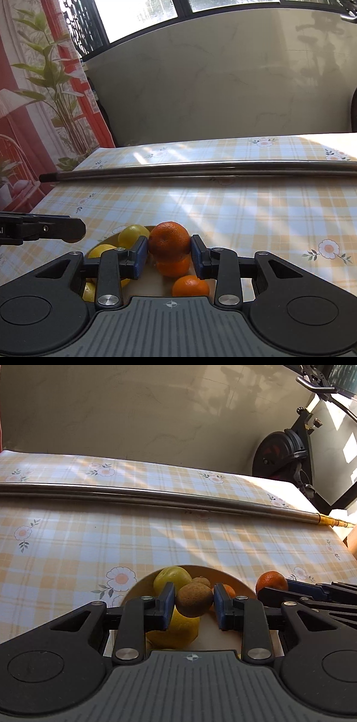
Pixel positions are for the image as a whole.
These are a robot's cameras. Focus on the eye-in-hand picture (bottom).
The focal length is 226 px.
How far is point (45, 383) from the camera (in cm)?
101.0
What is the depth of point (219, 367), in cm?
115.7
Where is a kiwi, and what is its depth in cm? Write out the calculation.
Position in the image: (194, 599)
Endpoints: (184, 616), (204, 584)
Apparent size = sqrt((204 - 184)**2 + (616 - 584)**2) = 38 px
Physical size ~ 2.3 cm
Distance = focal length * physical size / apparent size = 226 * 2.3 / 38 = 13.7 cm
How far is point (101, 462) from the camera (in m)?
0.467
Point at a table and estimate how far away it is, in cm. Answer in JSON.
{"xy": [47, 536], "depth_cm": 27.8}
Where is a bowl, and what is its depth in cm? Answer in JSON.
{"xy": [229, 576], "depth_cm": 28.1}
